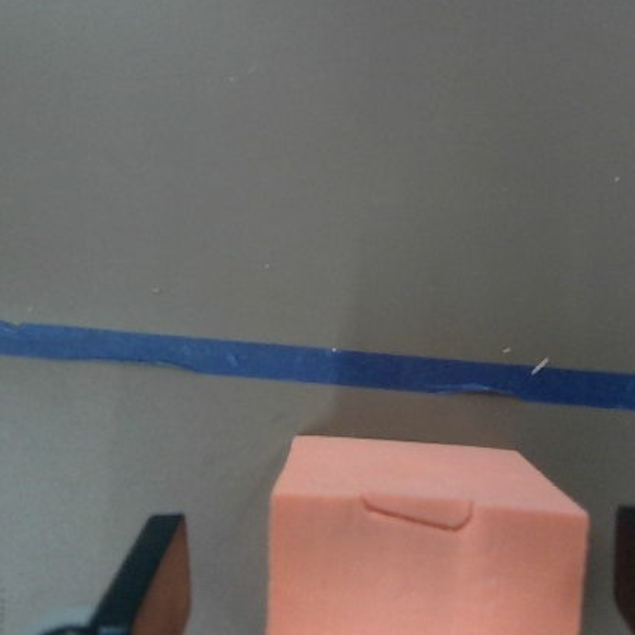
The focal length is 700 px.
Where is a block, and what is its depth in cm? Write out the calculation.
Position in the image: (404, 537)
Endpoints: (269, 534), (585, 543)
Size in pixels = √((585 − 269)² + (543 − 534)²) = 316 px
Actual size ≈ 6.0 cm
Depth = focal length × actual size ÷ size in pixels = 700 × 6.0 ÷ 316 = 13.3 cm
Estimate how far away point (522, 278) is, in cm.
19.4
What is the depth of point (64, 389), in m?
0.195
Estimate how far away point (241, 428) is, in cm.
19.4
